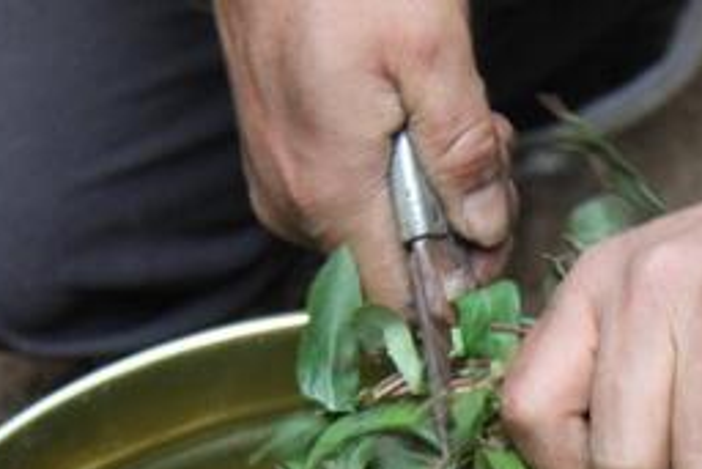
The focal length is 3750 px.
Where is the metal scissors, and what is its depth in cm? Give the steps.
Location: (426, 270)
Edges: (404, 130), (448, 448)
Apparent span = sqrt((448 - 404)**2 + (448 - 130)**2) = 321 px
Actual span ~ 9.4 cm
Depth = focal length * actual span / apparent span = 3750 * 9.4 / 321 = 109.8 cm
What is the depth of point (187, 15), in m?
1.358
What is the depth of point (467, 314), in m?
1.058
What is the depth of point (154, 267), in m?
1.361
